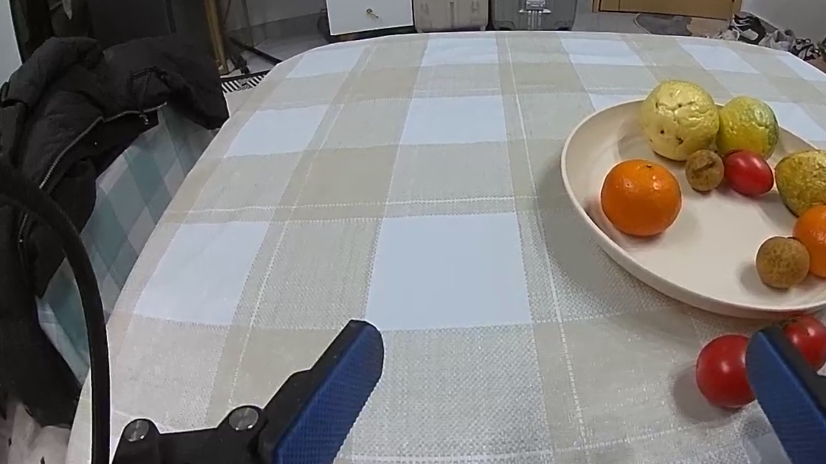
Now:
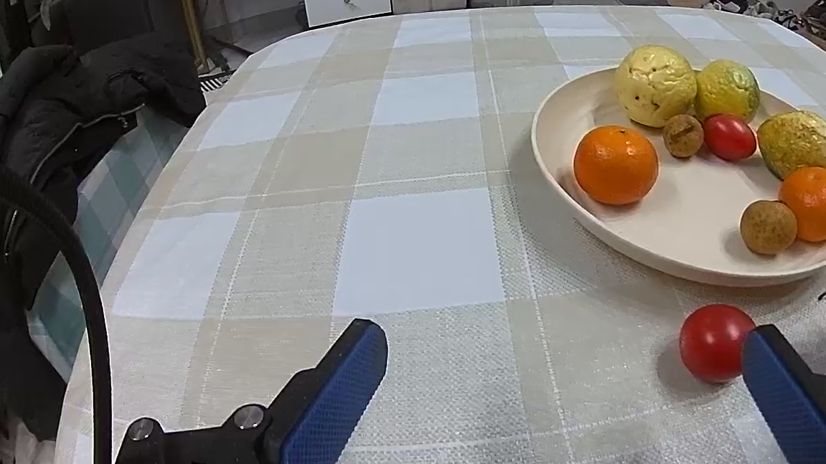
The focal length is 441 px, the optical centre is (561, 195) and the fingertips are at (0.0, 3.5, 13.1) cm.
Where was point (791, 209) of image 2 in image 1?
[804, 246]
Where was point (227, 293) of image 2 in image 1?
[256, 302]
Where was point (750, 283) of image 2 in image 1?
[764, 316]
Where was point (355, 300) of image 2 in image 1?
[384, 316]
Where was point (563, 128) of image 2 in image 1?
[590, 158]
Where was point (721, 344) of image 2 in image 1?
[736, 373]
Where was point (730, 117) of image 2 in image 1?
[749, 154]
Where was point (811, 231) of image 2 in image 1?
[822, 266]
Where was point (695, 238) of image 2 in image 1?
[713, 270]
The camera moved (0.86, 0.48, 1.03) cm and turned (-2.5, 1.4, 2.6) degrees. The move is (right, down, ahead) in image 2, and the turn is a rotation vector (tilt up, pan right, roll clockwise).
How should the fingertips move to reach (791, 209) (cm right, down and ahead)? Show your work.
Same point in image 1: (804, 246)
Lens distortion: too large to triangulate
Depth ≈ 20.3 cm
Right of the camera ≈ 11.7 cm
Down from the camera ≈ 0.7 cm
Offset = (right, down, depth) - fingertips = (11.7, 0.7, 20.3) - (0.0, 3.5, 13.1) = (11.7, -2.8, 7.2) cm
If I closed now, would that point be between the fingertips? no
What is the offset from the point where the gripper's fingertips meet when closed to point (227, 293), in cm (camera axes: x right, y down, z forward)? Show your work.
Same point in image 1: (256, 302)
Lens distortion: too large to triangulate
Depth ≈ 17.2 cm
Right of the camera ≈ -17.0 cm
Down from the camera ≈ 5.0 cm
Offset = (right, down, depth) - fingertips = (-17.0, 5.0, 17.2) - (0.0, 3.5, 13.1) = (-17.0, 1.5, 4.1) cm
If I closed now, would that point be between the fingertips? no
